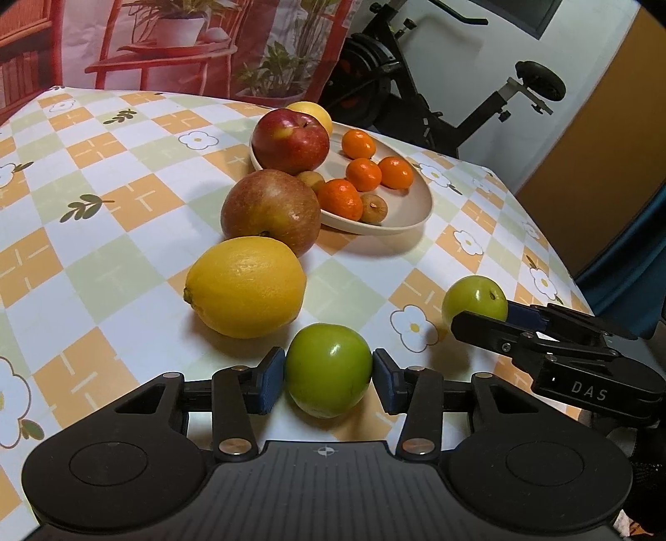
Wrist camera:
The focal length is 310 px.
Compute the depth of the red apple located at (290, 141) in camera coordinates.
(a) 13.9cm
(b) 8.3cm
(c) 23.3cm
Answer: c
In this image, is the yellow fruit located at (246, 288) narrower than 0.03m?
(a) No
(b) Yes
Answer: a
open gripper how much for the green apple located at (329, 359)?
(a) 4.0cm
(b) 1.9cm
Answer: a
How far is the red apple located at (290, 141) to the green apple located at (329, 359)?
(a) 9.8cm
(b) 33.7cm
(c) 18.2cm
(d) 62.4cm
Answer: c
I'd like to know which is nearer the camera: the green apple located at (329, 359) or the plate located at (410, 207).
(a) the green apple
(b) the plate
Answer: a
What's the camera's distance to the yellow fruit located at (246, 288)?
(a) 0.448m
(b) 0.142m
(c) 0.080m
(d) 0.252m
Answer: b
